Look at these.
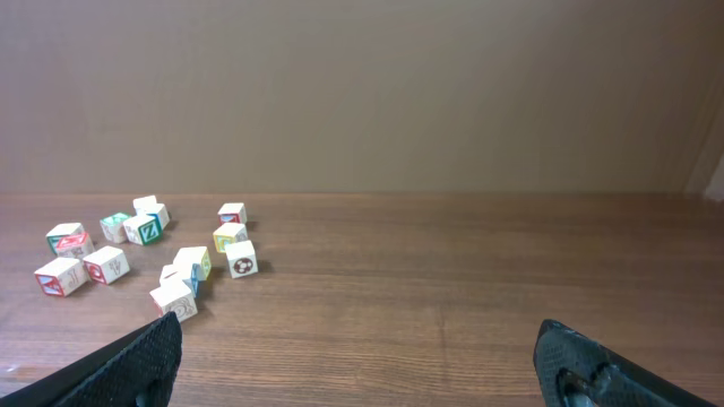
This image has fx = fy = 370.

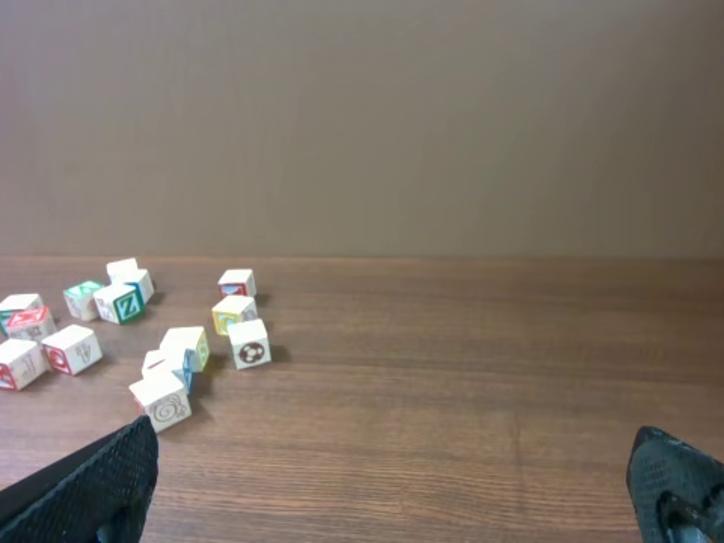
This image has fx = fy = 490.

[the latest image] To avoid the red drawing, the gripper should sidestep right.
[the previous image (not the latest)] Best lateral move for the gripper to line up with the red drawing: left.
